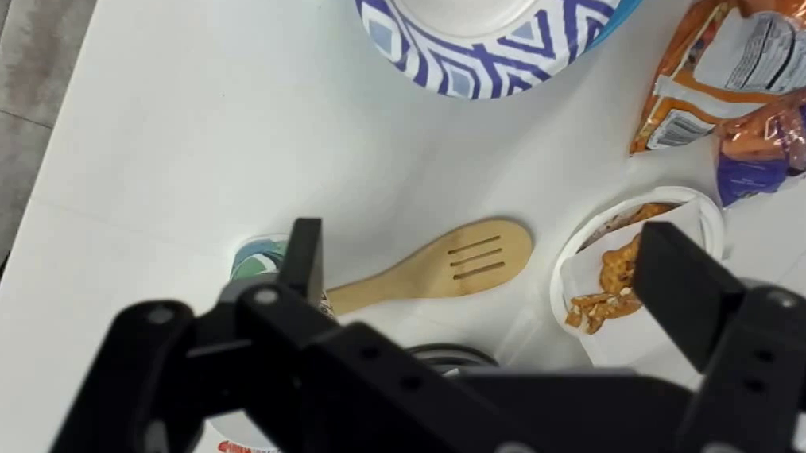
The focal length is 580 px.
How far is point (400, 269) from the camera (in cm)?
42.6
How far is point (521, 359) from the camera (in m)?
0.50
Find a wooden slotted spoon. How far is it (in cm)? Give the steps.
Location: (480, 262)
Edge pixels: (331, 307), (532, 238)
Size in the image = √((532 - 331)² + (307 - 238)²) = 213 px
Actual size ≈ 15.8 cm
Depth = focal length · actual size / size in the image = 580 · 15.8 / 213 = 43.0 cm
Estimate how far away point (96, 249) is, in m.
0.37
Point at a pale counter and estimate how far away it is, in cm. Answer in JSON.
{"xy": [174, 139], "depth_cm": 35.2}
